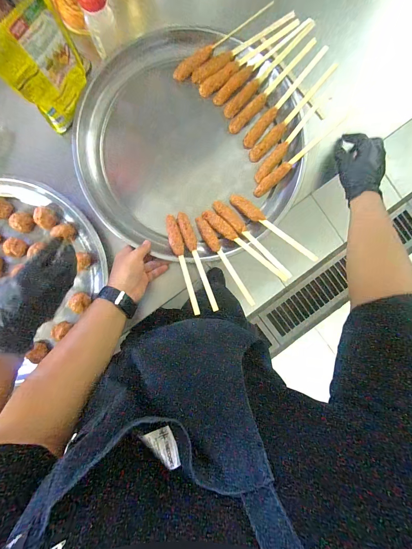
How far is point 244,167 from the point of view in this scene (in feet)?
1.78

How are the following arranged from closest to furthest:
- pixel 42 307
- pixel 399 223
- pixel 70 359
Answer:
pixel 70 359 → pixel 42 307 → pixel 399 223

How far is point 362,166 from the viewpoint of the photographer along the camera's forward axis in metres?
0.49

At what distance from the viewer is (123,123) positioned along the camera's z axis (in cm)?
51.7

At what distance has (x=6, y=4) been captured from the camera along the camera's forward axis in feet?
1.16

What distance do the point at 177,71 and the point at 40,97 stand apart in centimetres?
25.6

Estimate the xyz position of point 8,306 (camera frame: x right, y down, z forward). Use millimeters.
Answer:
(-273, 44, 362)

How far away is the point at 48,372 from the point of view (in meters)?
0.34

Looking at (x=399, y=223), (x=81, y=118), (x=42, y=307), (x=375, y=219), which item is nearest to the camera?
(x=42, y=307)

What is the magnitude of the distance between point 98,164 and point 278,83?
385 millimetres

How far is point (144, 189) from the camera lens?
0.54m

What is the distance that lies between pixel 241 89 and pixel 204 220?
272 mm

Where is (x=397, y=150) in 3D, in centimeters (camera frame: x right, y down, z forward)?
(127.9, -82.6, 174.8)

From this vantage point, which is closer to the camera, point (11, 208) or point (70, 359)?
point (70, 359)

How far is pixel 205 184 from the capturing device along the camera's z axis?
548 mm

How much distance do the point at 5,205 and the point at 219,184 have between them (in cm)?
42.6

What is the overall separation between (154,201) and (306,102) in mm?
356

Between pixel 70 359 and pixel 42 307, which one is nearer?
pixel 70 359

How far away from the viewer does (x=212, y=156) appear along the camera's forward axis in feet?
1.79

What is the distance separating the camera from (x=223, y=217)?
52.5 centimetres

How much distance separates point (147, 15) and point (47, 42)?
26.1 cm

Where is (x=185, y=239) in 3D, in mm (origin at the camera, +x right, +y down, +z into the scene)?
(-41, -69, 512)

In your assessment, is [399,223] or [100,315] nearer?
[100,315]
